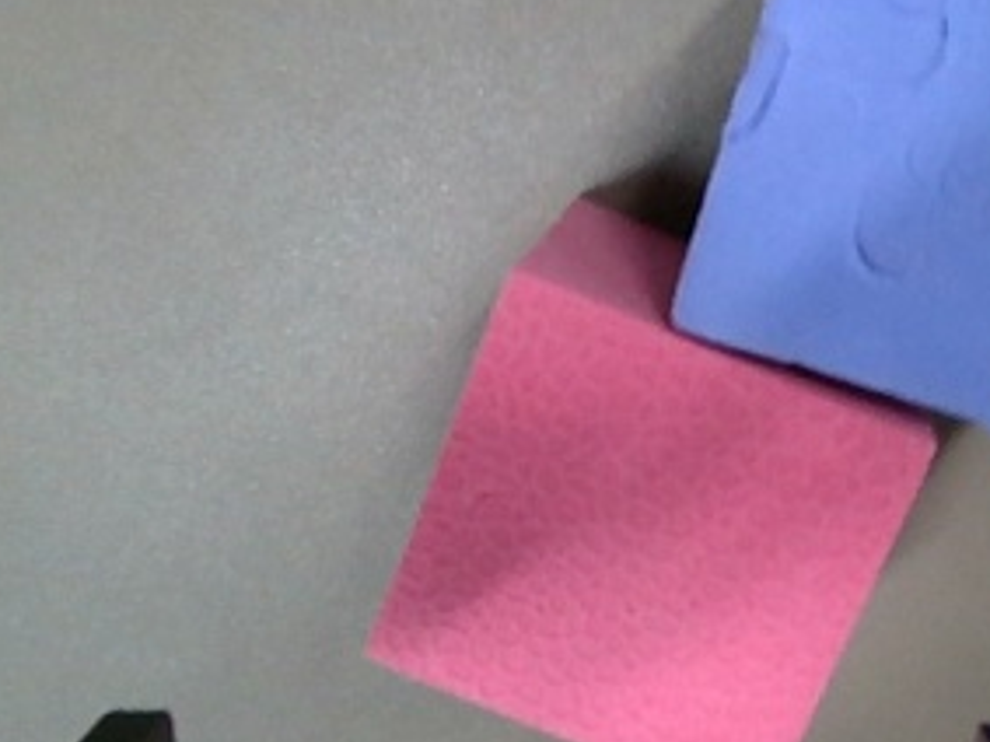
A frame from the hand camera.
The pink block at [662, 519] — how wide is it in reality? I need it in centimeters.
Probably around 5.9 cm.
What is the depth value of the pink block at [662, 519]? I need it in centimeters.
Looks like 17.8 cm.
